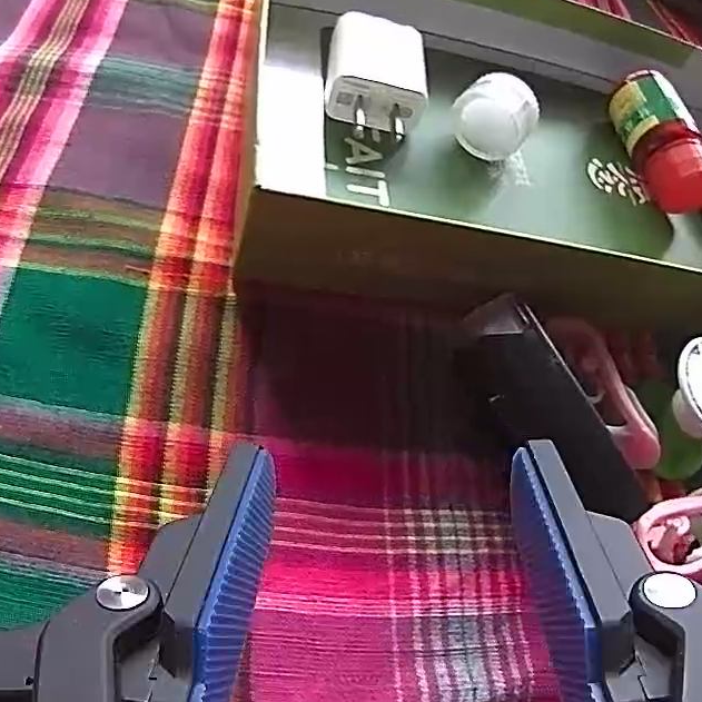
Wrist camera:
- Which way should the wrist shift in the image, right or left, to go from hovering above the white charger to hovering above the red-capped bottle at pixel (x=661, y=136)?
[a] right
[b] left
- [a] right
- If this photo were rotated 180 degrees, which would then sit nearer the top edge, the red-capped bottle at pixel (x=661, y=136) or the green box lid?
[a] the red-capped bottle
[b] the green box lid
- [b] the green box lid
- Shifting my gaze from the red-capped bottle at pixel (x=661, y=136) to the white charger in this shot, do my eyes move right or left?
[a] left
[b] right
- [a] left
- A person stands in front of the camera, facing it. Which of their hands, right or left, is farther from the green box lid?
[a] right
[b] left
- [a] right
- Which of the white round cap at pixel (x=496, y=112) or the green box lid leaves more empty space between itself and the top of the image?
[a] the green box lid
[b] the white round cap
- [a] the green box lid
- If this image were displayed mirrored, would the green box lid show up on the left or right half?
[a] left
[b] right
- [a] left
